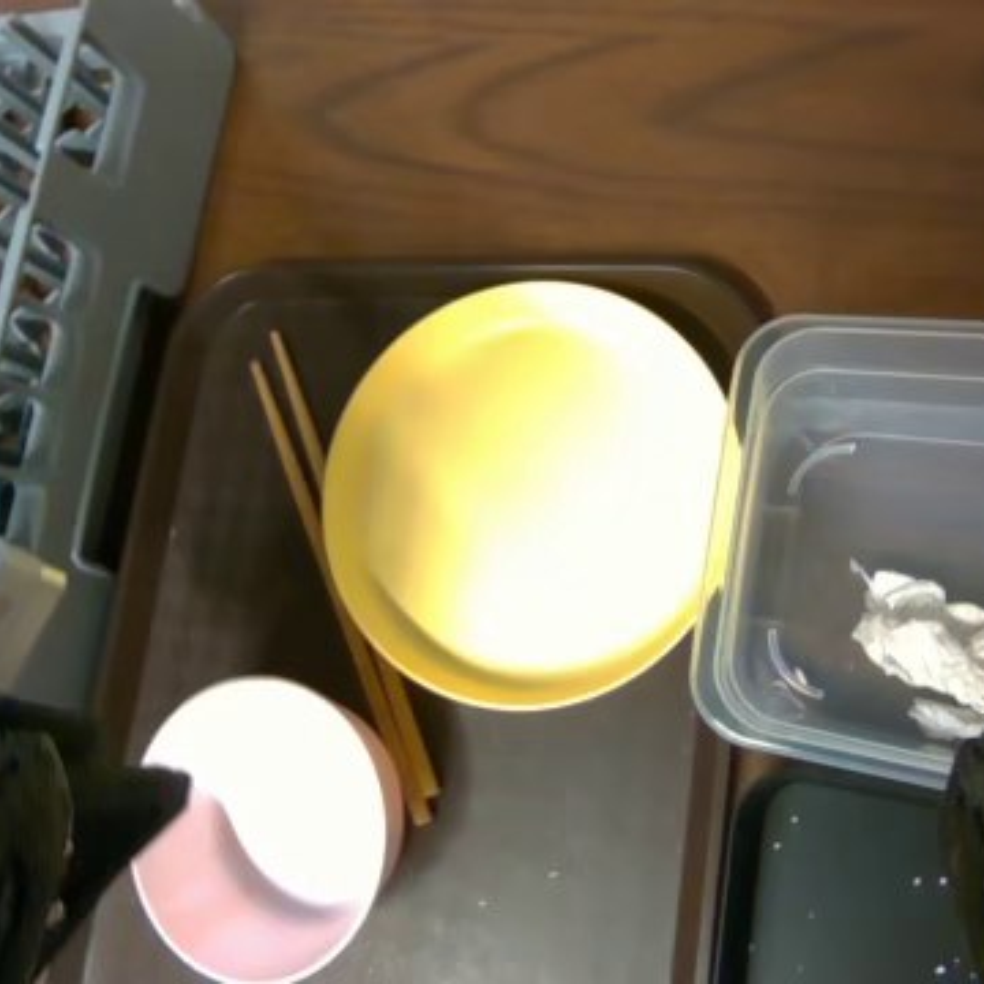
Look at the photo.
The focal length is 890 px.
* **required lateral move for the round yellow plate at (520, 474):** Right.
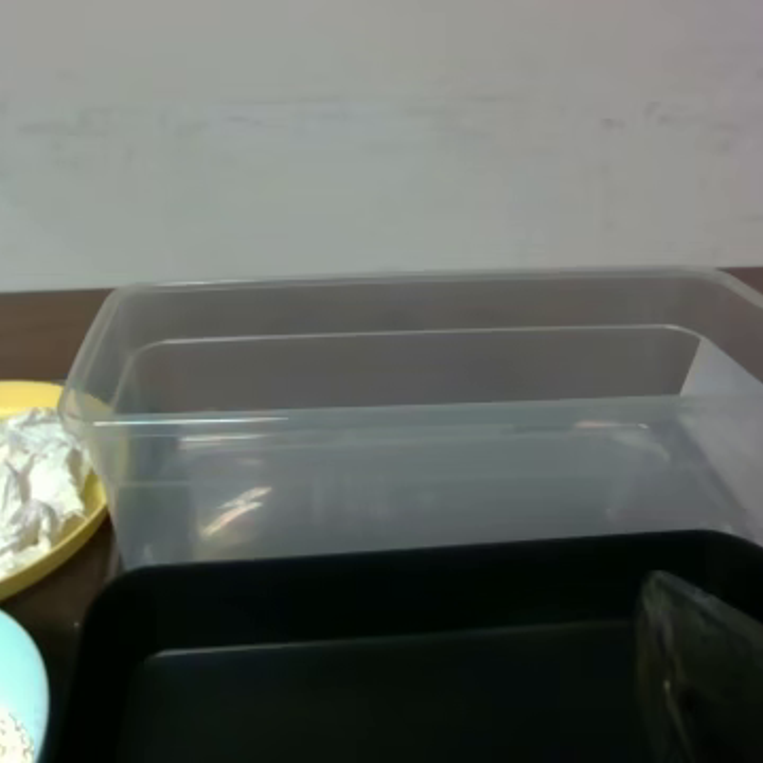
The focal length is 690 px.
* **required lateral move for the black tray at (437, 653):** Right.
